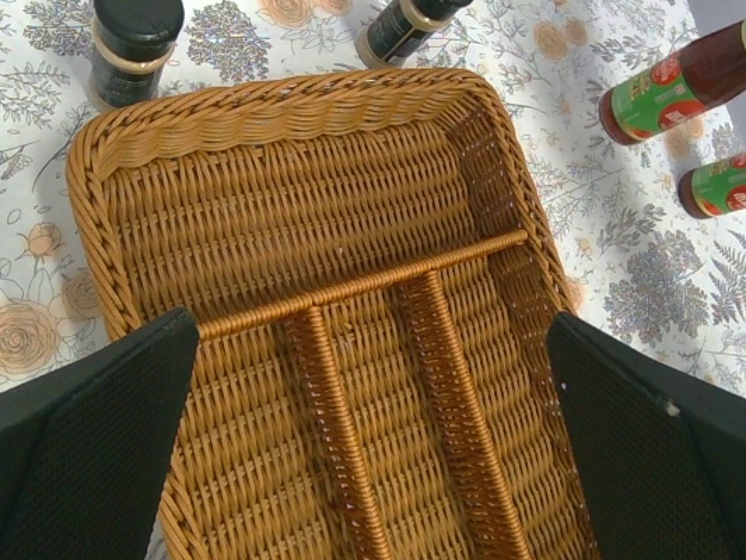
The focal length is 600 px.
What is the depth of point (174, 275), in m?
0.36
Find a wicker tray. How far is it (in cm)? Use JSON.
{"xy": [307, 206], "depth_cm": 40.9}
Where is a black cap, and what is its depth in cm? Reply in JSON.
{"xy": [137, 0], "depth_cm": 28.6}
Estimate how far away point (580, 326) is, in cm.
13.1
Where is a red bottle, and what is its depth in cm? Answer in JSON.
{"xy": [718, 66], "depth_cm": 43.4}
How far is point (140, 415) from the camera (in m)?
0.11
